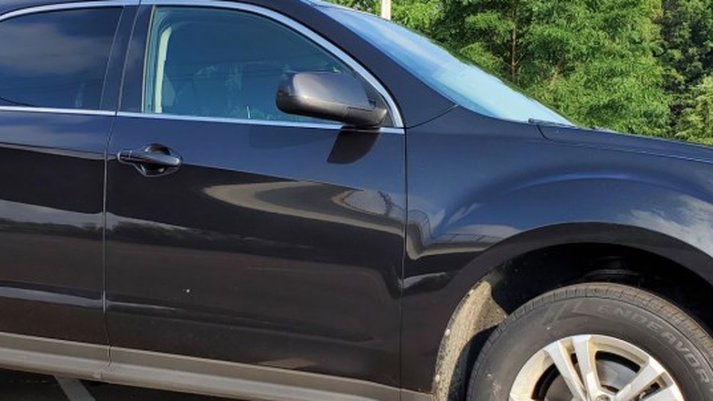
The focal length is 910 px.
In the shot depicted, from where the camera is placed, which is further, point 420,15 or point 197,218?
point 420,15

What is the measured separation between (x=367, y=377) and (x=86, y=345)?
3.73 feet

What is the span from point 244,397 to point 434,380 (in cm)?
70

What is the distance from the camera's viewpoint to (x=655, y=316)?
265 centimetres

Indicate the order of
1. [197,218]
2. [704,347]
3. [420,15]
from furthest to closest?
1. [420,15]
2. [197,218]
3. [704,347]

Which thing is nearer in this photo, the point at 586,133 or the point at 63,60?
the point at 586,133

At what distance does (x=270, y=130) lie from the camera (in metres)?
3.21

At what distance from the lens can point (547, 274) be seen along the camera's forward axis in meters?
3.05

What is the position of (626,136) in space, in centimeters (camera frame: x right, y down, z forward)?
(86, -21, 290)

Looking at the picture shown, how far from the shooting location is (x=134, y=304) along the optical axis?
332cm

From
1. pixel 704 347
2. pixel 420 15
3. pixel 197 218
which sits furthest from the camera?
pixel 420 15

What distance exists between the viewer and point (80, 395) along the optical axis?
4.51m

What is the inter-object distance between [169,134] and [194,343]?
765 millimetres

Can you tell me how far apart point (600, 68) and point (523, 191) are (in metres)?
15.3

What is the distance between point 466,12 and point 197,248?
15.0m

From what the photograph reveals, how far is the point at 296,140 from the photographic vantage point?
3155 mm

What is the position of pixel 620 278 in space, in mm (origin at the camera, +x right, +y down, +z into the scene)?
(859, 253, 2939)

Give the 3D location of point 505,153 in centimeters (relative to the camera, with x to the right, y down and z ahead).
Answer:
(48, -15, 293)

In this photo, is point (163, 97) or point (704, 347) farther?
point (163, 97)

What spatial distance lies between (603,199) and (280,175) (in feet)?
3.53

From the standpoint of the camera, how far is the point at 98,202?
3.36m

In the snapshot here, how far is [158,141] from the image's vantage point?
3.33m

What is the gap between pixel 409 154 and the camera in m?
3.02
